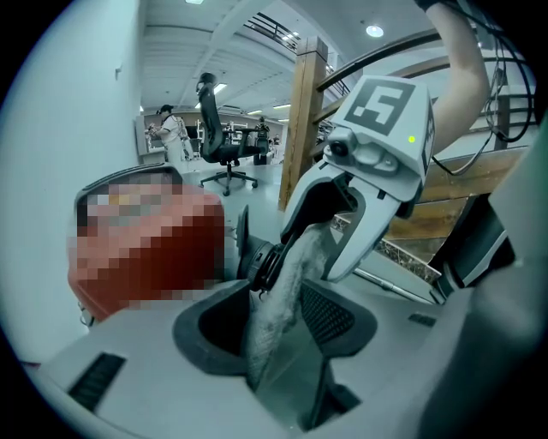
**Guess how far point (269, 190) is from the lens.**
1.433 meters

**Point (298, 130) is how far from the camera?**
0.716 meters

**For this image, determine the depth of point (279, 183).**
1.744 meters

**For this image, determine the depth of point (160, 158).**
1.543 meters

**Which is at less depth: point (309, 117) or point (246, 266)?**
Point (246, 266)

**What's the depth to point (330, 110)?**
0.574 meters

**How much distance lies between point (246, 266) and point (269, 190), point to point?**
1.358 meters

